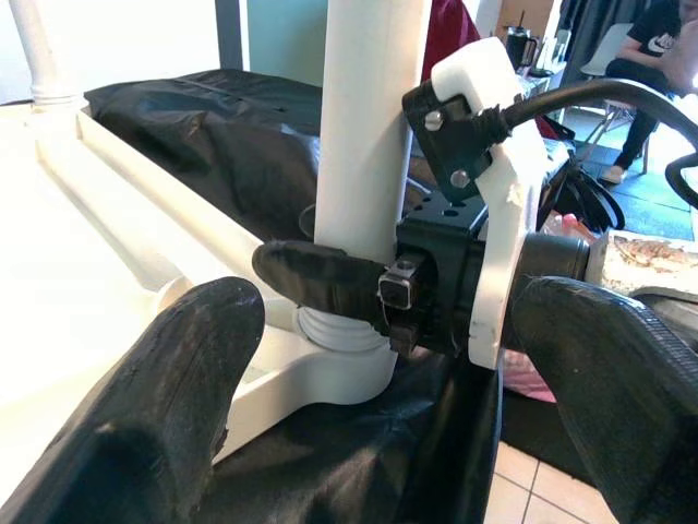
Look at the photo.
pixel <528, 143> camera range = 15.2 cm.
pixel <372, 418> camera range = 20.7 cm.
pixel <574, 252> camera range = 15.1 cm.
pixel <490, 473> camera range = 19.2 cm.
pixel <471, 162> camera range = 14.0 cm.
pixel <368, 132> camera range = 15.7 cm.
